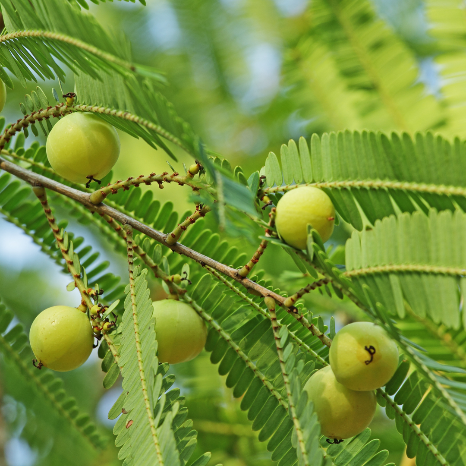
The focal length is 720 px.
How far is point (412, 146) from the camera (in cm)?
23.3
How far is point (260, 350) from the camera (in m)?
0.258
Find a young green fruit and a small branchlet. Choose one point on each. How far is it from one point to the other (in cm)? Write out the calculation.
Young green fruit: at (83, 147), depth ≈ 25.4 cm
Small branchlet: at (71, 267), depth ≈ 26.6 cm
Gap across the image ≈ 4.3 cm
Depth gap = 26.6 - 25.4 = 1.2 cm
Straight-line distance = √(gap across the image² + depth gap²) = √(4.3² + 1.2²) = 4.5 cm
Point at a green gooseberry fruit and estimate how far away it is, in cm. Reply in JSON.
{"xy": [339, 406], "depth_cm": 23.8}
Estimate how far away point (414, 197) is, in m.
0.237
